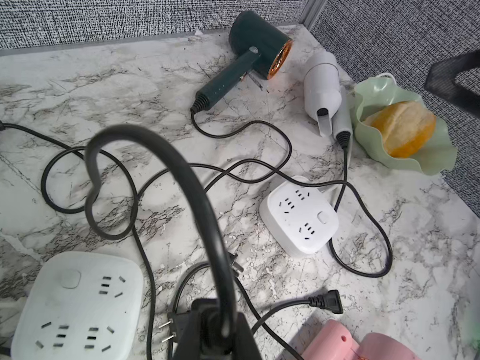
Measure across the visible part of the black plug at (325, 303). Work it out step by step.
Real span ≈ 3.6 cm
Endpoints: (314, 306), (340, 300)
Span in the image = sqrt((340 - 314)^2 + (306 - 300)^2) = 27 px
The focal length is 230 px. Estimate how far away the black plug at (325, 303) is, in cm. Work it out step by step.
Distance = focal length * real span / span in the image = 230 * 3.6 / 27 = 30.7 cm
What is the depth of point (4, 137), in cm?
27.7
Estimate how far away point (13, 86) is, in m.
0.309
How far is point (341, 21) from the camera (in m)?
0.607
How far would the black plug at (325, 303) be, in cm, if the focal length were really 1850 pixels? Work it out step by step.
Distance = focal length * real span / span in the image = 1850 * 3.6 / 27 = 246.7 cm
